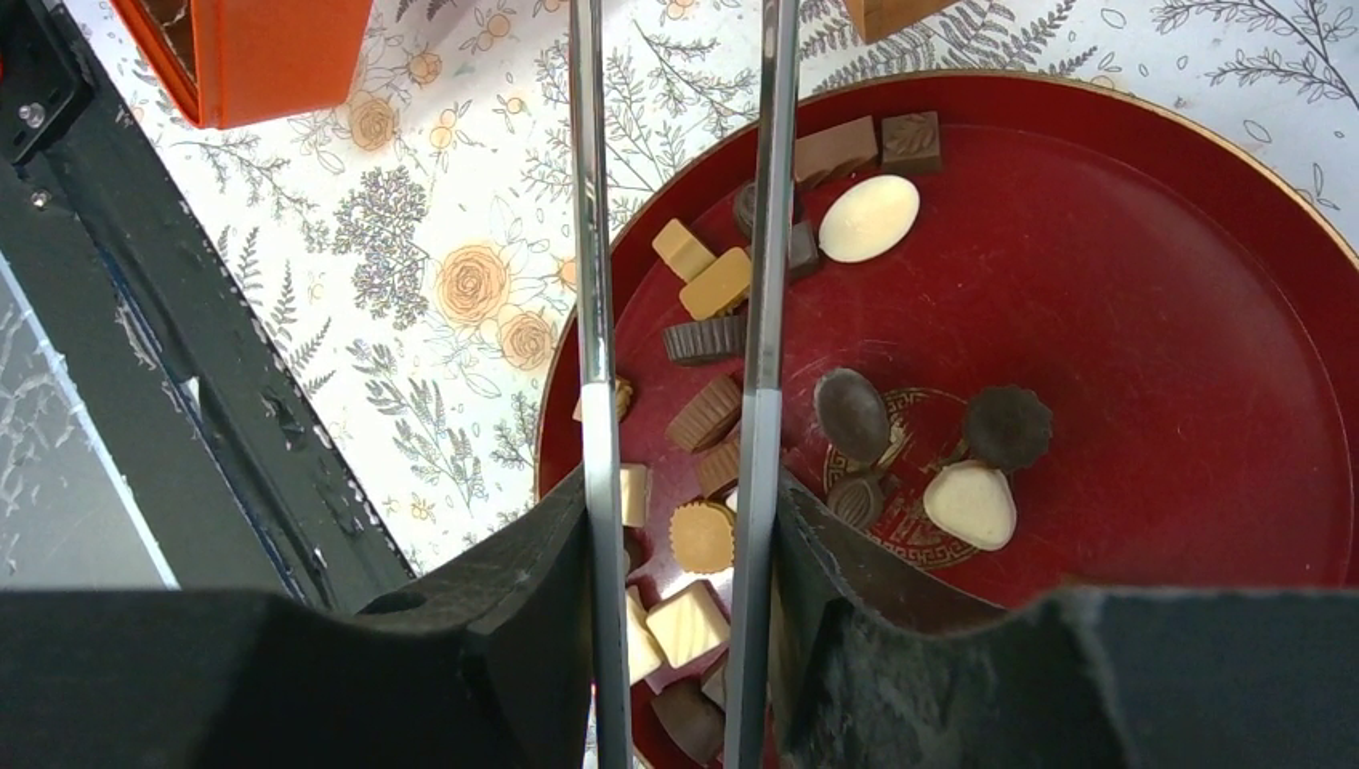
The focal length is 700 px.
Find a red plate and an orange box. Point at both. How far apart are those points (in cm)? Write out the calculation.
Red plate: pixel (1116, 273), depth ~ 25.5 cm
Orange box: pixel (252, 60), depth ~ 25.3 cm
Gap across the image ~ 32.9 cm
Depth gap = 25.5 - 25.3 = 0.2 cm
Straight-line distance = sqrt(gap across the image**2 + depth gap**2) = sqrt(32.9**2 + 0.2**2) = 32.9 cm
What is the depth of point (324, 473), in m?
0.347
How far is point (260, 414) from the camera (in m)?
0.360
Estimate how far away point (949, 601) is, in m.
0.076
